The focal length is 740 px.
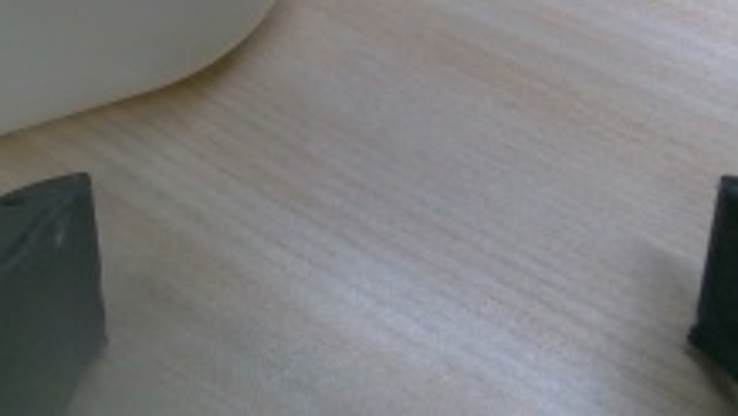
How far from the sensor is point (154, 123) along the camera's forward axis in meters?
0.116

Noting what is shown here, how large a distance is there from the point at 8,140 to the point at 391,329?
6.7 centimetres

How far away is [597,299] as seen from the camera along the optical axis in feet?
0.349

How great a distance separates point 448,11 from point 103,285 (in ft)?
0.238

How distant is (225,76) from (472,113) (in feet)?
0.134

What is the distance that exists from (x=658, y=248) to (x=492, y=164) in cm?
2.7

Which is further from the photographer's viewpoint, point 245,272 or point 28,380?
point 245,272

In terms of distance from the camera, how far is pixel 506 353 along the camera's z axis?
10.3cm

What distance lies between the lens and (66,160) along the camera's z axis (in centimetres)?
11.3

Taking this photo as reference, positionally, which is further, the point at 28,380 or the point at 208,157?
the point at 208,157

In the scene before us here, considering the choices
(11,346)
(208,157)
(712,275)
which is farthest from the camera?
(208,157)

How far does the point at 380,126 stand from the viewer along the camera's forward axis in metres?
0.117

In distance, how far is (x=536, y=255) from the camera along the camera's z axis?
0.109m

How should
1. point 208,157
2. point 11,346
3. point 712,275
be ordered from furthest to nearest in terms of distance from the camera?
point 208,157 > point 712,275 > point 11,346

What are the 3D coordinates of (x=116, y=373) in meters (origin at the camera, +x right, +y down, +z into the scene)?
(-0.034, 0.022, 0.099)

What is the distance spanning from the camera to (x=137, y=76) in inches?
4.24

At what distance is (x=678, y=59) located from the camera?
4.89 inches

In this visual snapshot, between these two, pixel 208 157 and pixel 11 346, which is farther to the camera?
pixel 208 157

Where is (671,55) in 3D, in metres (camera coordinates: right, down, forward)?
(0.051, -0.026, 0.125)

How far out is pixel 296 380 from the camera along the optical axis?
0.100m

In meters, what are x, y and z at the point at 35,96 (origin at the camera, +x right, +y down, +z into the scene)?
(-0.048, -0.016, 0.102)

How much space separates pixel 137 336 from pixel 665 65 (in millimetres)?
94
